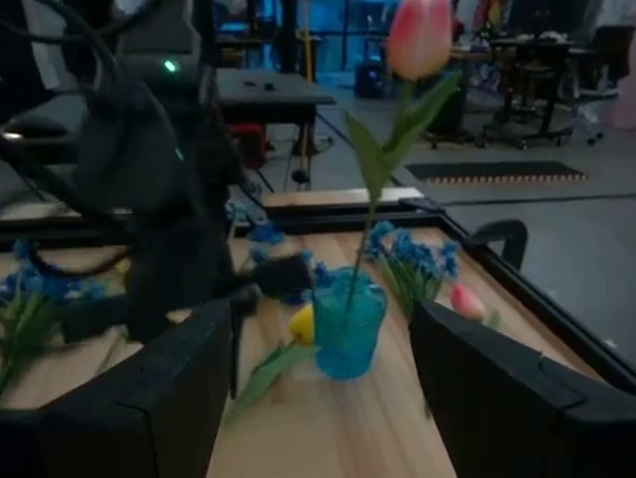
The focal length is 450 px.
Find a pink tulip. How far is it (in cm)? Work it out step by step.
Position in the image: (420, 32)
Endpoints: (388, 36), (452, 36)
Span in pixels = 452 - 388 = 64 px
Physical span ~ 3.2 cm
Distance = focal length * physical span / span in pixels = 450 * 3.2 / 64 = 22.5 cm
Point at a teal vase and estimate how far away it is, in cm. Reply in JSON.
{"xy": [347, 323], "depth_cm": 39.5}
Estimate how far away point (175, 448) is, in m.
0.067
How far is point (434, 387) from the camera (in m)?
0.094
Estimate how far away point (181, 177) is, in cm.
25.6
